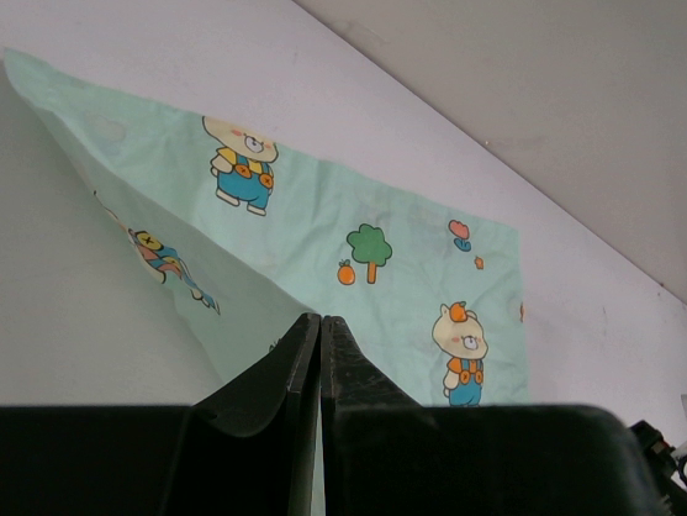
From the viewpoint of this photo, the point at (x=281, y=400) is 8.0 cm away.
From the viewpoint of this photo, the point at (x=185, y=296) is 37.0 cm away.
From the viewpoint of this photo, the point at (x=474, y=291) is 54.6 cm away.
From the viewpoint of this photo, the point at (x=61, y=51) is 37.0 cm away.
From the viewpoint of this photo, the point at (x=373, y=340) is 45.3 cm away.
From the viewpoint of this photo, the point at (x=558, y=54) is 50.0 cm away.
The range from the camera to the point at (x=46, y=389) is 30.4 cm.
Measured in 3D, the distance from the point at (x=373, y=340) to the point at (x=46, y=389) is 26.5 cm.
